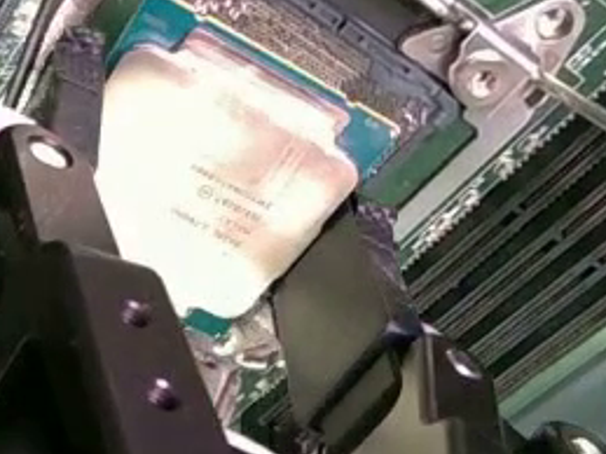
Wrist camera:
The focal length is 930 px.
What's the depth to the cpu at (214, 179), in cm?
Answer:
Roughly 14.7 centimetres from the viewpoint.
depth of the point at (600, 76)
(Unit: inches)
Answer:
Around 6.4 inches.
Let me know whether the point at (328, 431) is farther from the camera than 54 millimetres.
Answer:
Yes
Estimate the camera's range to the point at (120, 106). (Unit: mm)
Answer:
Roughly 137 millimetres from the viewpoint.
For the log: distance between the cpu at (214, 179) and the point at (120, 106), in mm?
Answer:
My estimate is 19 millimetres.
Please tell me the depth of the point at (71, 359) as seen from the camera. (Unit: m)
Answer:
0.076 metres.
